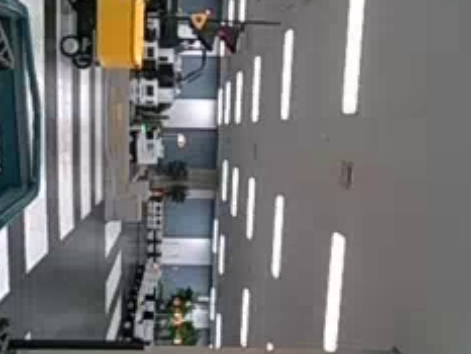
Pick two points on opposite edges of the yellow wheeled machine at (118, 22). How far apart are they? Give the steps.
True size ≈ 60.9 cm
Opposite edges: (77, 22), (144, 22)
Size in the image = 144 − 77 = 67 px
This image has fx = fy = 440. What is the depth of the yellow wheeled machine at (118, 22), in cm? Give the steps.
Depth = focal length × true size / size in the image = 440 × 60.9 / 67 = 399.9 cm
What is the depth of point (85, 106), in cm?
508.9
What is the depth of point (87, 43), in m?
4.008
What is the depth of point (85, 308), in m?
5.405
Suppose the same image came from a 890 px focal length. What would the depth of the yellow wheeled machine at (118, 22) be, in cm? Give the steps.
Depth = focal length × true size / size in the image = 890 × 60.9 / 67 = 809.0 cm
